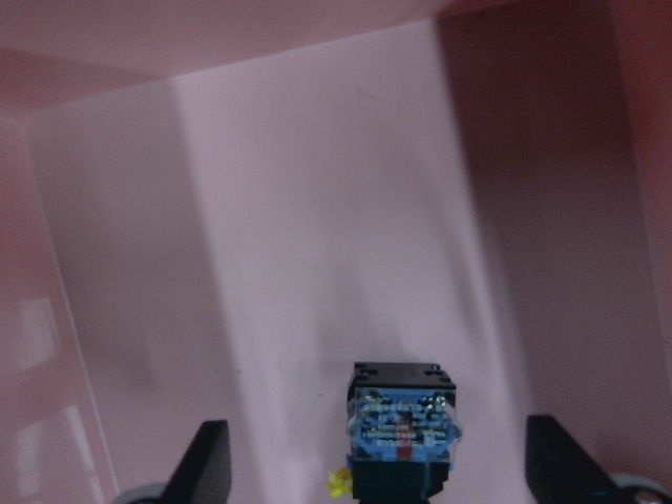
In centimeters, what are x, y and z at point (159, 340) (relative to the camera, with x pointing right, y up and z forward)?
(-6.8, -3.3, 18.6)

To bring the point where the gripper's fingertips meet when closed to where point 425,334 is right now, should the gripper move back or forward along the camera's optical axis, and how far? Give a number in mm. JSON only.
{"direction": "forward", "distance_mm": 24}

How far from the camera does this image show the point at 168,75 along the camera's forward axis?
0.177m

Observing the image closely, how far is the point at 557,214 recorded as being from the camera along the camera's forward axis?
0.180m

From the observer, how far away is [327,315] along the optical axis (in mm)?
184

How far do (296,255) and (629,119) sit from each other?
0.430ft

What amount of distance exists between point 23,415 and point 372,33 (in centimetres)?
17.6

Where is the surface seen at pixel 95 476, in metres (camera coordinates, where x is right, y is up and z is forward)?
(-0.092, -0.085, 0.185)

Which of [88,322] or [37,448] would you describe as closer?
[37,448]

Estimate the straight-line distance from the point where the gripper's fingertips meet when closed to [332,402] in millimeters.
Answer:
30

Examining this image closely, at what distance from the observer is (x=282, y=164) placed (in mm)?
180

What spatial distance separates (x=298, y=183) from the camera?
0.180 meters

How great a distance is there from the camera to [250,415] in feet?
0.615

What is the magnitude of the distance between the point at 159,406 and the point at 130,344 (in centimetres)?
2.6

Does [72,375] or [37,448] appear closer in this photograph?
[37,448]

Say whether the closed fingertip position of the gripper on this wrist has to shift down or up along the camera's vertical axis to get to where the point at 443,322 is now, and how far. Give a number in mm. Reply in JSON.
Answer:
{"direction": "up", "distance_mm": 32}

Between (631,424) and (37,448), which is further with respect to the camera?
(631,424)

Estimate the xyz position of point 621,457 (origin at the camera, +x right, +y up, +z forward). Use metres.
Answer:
(0.109, -0.079, 0.187)

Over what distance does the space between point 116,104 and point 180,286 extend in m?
0.071

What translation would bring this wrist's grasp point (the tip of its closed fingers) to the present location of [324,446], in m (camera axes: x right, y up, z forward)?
(-0.017, -0.017, 0.028)

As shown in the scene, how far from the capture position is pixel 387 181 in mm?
180

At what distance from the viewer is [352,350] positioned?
18.5cm

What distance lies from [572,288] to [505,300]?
0.083 feet

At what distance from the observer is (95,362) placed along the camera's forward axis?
18.7 centimetres

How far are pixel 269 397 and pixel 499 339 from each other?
9.0 cm
